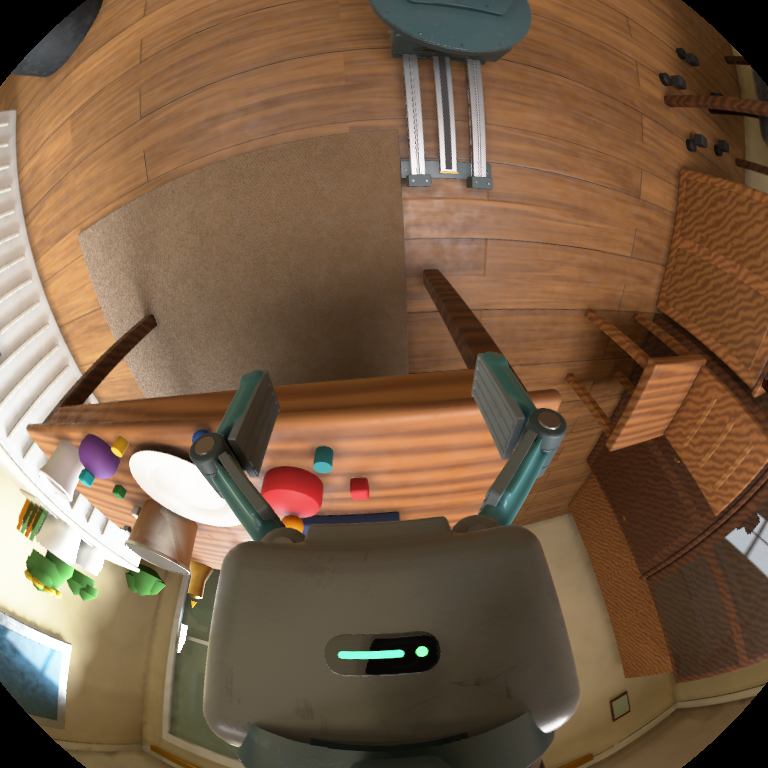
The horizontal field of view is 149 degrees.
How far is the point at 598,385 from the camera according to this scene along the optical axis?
4.440 feet

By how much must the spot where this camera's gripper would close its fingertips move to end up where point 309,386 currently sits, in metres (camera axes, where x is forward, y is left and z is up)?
(0.331, 0.117, -0.006)

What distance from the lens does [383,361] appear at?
1176 mm

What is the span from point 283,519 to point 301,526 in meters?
0.029

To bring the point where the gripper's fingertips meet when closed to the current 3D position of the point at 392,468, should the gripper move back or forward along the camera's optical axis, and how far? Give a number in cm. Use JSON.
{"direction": "forward", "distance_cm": 29.1}

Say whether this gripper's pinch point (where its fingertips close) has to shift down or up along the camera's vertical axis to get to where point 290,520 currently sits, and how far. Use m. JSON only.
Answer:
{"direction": "down", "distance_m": 0.206}

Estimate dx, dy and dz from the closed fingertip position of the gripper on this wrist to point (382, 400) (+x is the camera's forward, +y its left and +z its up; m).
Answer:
(0.293, -0.003, -0.026)

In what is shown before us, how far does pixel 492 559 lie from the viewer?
0.046 metres

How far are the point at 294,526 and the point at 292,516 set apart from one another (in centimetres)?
1.8

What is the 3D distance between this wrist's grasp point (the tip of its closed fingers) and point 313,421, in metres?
0.250

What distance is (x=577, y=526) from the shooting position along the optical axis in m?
2.075

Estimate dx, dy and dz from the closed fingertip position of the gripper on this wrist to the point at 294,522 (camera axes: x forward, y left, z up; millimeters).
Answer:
(255, 129, -209)

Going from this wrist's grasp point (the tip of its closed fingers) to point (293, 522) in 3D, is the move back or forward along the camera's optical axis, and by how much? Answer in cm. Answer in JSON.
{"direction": "forward", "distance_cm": 25.4}

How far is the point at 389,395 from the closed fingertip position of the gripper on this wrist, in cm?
30.2

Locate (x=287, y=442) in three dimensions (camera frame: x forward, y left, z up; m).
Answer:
(0.382, 0.132, -0.080)

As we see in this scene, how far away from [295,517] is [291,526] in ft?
0.055

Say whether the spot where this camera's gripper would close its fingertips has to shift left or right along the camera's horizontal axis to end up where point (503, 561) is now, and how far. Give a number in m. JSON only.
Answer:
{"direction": "right", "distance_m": 0.028}

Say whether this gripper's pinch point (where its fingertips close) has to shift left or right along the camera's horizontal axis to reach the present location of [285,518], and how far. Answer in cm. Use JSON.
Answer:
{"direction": "left", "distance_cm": 14.5}

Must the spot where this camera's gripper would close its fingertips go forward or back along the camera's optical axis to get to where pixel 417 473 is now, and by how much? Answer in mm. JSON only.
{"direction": "forward", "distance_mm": 304}

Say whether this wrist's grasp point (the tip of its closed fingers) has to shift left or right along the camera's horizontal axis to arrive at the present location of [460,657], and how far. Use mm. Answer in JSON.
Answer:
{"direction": "right", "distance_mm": 17}
